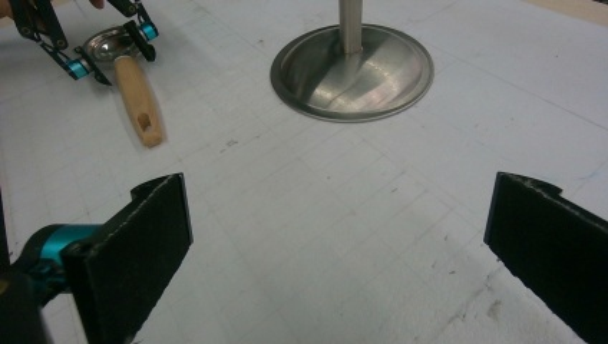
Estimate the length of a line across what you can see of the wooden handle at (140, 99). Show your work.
True size: about 2.3 cm
Edges: (125, 105), (152, 96)
Size in pixels = sqrt((152 - 125)^2 + (105 - 96)^2) = 28 px
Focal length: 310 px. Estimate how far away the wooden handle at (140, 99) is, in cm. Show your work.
Distance from the camera = focal length * true size / size in pixels = 310 * 2.3 / 28 = 25.5 cm
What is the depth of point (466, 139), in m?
0.224
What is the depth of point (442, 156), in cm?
21.7
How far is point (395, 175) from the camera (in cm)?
21.2
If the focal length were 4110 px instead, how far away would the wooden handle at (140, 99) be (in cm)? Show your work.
Distance from the camera = focal length * true size / size in pixels = 4110 * 2.3 / 28 = 337.6 cm
